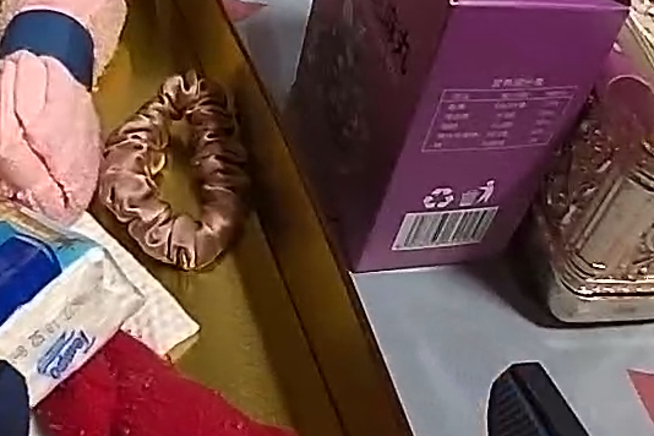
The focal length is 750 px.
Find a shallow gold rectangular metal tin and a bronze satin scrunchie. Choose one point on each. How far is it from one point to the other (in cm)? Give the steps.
Shallow gold rectangular metal tin: pixel (285, 341), depth ≈ 23.4 cm
Bronze satin scrunchie: pixel (190, 114), depth ≈ 27.1 cm
Difference across the image ≈ 8.1 cm
Depth difference = 27.1 − 23.4 = 3.7 cm
Distance = √(difference across the image² + depth difference²) = √(8.1² + 3.7²) = 8.9 cm
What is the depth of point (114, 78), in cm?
30.9
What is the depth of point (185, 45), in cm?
31.7
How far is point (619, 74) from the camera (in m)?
0.201
